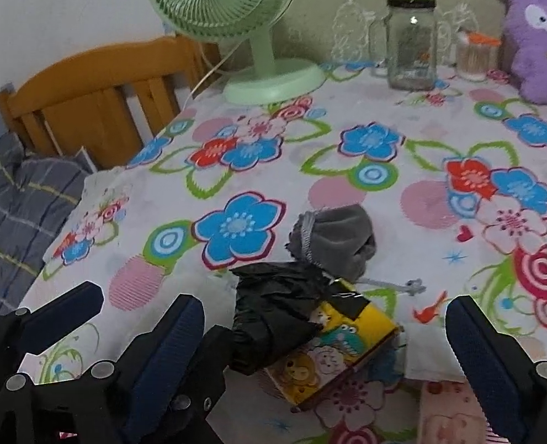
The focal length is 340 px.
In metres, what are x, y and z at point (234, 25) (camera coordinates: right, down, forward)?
(-0.060, -0.260, 0.399)

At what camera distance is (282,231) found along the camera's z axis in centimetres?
29.2

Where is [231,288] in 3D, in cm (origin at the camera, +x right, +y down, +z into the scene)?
(-3.3, 5.1, 25.5)

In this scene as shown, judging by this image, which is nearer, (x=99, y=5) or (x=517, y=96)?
(x=517, y=96)

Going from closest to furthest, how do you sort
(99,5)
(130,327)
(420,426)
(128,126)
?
(420,426)
(130,327)
(99,5)
(128,126)

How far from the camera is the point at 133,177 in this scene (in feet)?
1.362

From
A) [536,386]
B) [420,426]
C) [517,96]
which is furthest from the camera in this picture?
[517,96]

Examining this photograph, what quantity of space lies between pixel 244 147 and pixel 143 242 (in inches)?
6.70

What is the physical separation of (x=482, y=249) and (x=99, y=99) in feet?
2.982

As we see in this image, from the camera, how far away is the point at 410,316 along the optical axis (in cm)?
20.7

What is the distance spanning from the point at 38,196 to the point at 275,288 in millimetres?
890

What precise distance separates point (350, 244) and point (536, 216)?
18.3cm

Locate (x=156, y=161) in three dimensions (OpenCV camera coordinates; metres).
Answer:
(-0.159, -0.078, 0.434)

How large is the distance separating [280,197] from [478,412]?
9.80 inches

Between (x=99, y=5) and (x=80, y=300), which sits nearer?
(x=80, y=300)

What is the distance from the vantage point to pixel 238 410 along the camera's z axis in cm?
18.7

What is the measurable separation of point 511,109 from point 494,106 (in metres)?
0.027

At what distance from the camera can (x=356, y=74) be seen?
0.530 m

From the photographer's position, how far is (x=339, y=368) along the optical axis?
17.3cm

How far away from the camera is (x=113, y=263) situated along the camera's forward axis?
1.001ft

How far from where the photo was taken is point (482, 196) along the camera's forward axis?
26.7 centimetres

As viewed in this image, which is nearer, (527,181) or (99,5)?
(527,181)

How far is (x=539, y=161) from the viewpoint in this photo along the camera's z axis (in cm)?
28.5
